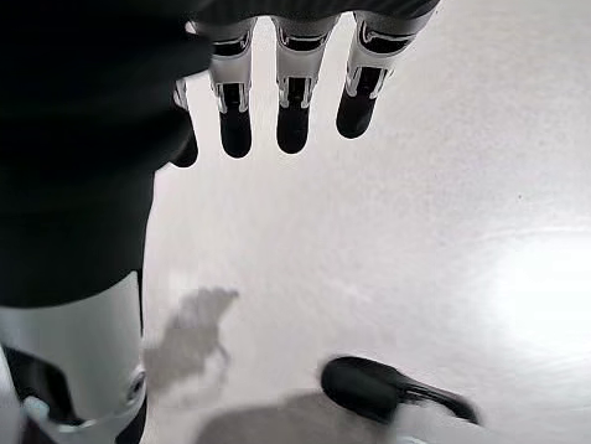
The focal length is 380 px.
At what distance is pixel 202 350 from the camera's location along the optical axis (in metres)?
0.624

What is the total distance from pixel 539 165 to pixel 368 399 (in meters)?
0.402

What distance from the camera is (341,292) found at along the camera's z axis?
588 mm

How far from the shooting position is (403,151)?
2.010 ft

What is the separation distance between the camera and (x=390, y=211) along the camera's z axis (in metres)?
0.596

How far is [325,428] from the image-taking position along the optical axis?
0.548 m

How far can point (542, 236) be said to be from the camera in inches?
20.95

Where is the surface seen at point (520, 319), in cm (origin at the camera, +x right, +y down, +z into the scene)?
(29.5, 12.9, 51.6)

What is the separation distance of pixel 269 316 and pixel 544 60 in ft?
1.845

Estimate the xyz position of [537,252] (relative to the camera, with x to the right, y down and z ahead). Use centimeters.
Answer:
(32.2, 4.2, 52.9)

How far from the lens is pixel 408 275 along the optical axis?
1.859ft

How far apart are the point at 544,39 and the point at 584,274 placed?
0.346 meters

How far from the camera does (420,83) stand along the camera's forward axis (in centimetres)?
63.1

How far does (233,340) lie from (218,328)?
3.4cm

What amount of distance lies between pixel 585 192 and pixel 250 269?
487mm

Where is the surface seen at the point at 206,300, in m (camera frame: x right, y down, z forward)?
(-0.155, 0.138, 0.645)

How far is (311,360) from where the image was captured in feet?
1.889

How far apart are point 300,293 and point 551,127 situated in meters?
0.432
